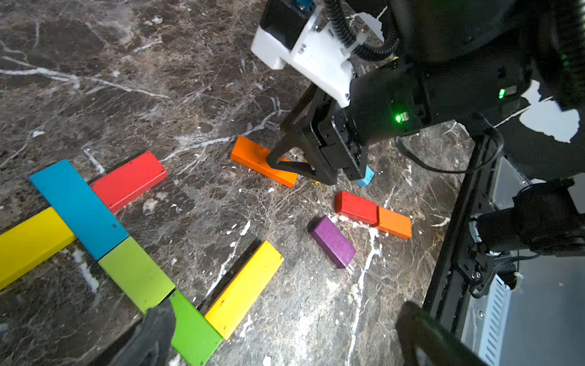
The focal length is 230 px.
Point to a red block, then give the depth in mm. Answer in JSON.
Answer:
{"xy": [127, 180], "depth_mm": 215}

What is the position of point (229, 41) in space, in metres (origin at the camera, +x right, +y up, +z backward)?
(-0.100, 0.210, -0.359)

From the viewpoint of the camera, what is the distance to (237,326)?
8.34 inches

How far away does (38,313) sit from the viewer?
0.553 ft

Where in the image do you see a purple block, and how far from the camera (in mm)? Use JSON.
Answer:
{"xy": [333, 241], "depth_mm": 290}

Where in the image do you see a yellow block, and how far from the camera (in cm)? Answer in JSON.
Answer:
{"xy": [14, 253], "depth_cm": 16.4}

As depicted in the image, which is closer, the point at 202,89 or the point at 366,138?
the point at 366,138

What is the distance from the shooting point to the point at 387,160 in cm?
41.4

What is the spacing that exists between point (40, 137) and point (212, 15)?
0.287 m

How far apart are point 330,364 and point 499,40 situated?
11.57 inches

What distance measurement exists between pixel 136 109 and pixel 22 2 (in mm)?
170

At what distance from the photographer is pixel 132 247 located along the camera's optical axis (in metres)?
0.199

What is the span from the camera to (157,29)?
309mm

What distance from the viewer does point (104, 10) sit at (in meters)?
0.285

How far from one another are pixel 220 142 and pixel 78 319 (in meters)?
0.207

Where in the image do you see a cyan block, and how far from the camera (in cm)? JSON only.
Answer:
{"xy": [77, 211], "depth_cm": 19.0}

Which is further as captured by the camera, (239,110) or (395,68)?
(239,110)

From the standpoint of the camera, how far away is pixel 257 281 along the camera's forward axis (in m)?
0.233

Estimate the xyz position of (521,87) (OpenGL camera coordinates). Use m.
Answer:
(0.139, 0.055, -0.147)

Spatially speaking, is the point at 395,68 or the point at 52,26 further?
the point at 52,26

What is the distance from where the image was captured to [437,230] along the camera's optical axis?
1.314ft
